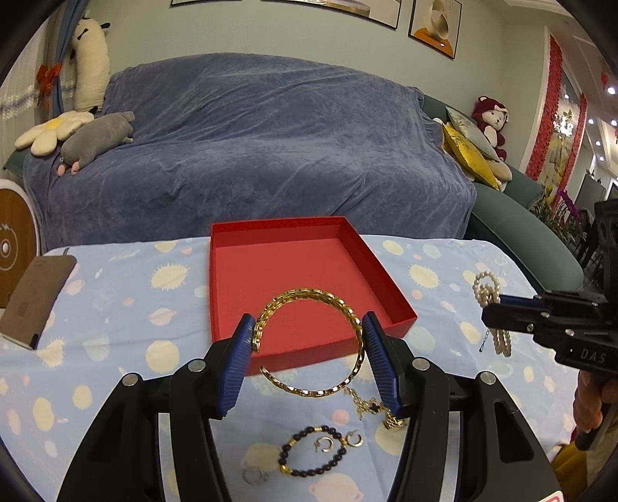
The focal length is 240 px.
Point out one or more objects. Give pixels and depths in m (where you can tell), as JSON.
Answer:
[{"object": "stiff gold chain-link bangle", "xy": [304, 297]}, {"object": "empty red box", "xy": [270, 270], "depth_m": 0.373}]

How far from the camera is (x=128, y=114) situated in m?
0.773

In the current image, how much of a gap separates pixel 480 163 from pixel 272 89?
1.288m

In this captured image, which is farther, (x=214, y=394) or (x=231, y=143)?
(x=231, y=143)

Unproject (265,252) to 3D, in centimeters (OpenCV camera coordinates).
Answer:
(-7.5, -1.2, 40.1)

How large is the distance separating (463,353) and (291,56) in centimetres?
165.0

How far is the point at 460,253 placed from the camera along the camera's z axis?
508 mm

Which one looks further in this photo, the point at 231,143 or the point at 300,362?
the point at 231,143

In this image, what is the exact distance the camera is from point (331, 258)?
41.7 centimetres

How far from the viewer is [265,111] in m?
0.980

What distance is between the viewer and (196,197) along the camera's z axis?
0.737 m

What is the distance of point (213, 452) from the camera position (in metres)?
0.043

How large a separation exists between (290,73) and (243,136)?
490 millimetres

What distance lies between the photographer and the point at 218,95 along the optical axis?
2.964 feet

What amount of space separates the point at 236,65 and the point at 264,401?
148.3 centimetres

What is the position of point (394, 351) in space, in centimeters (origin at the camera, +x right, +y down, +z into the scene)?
(3.3, 3.6, 8.4)

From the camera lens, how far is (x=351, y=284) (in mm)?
373

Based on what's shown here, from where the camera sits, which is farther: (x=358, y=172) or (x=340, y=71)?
(x=340, y=71)
